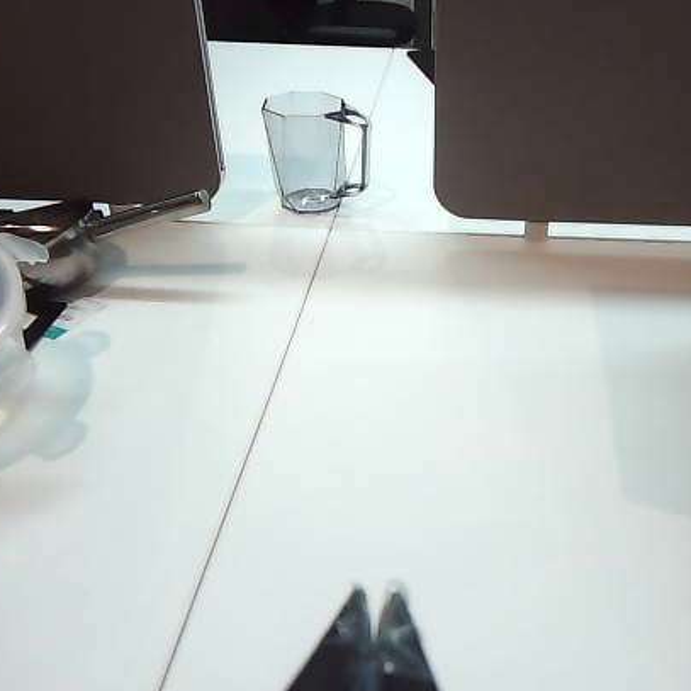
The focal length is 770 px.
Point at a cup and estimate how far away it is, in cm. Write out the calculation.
Pixel: (306, 124)
Opposite edges: (310, 92), (332, 208)
Apparent size = √((332 − 310)² + (208 − 92)²) = 118 px
Actual size ≈ 11.8 cm
Depth = focal length × actual size / apparent size = 770 × 11.8 / 118 = 77.0 cm
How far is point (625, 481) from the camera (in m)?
0.48
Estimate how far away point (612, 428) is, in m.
0.52
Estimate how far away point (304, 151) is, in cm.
75.0
